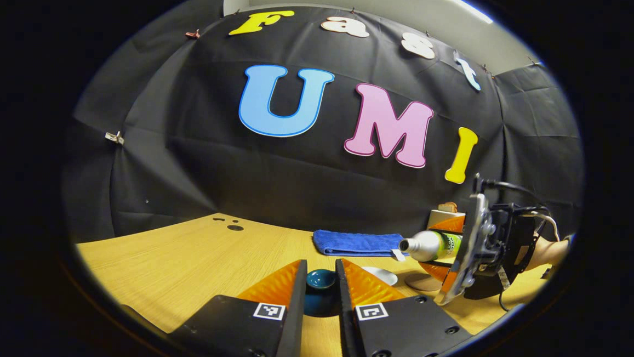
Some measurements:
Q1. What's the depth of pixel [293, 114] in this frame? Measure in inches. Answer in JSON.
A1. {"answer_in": 23.1}

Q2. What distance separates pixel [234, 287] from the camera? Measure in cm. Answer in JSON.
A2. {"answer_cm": 19.9}

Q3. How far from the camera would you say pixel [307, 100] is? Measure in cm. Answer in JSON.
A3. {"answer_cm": 58.9}

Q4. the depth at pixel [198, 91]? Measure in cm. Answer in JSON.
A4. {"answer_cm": 51.0}

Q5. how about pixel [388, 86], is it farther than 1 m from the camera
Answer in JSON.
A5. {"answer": false}

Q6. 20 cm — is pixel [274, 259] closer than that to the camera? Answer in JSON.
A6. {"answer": false}

